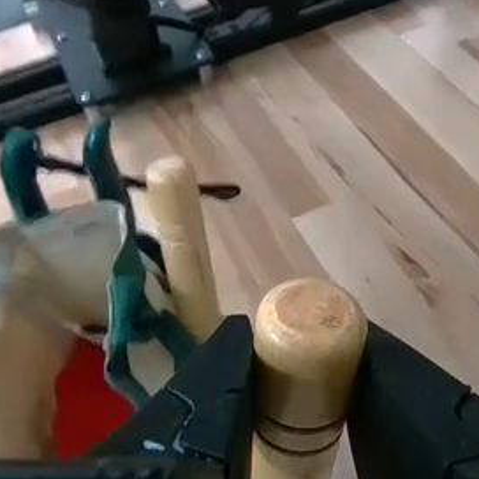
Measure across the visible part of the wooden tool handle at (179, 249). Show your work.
Actual size: about 1.7 cm
Edge pixels: (162, 253), (207, 245)
Size in the image = sqrt((207 - 162)^2 + (253 - 245)^2) = 46 px
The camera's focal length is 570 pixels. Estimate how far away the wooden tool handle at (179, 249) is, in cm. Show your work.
Depth = focal length * actual size / size in the image = 570 * 1.7 / 46 = 21.1 cm
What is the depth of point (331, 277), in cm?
37.5
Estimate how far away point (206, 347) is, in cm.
9.1
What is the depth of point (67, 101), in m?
0.504
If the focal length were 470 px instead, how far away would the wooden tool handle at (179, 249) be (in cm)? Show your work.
Depth = focal length * actual size / size in the image = 470 * 1.7 / 46 = 17.4 cm
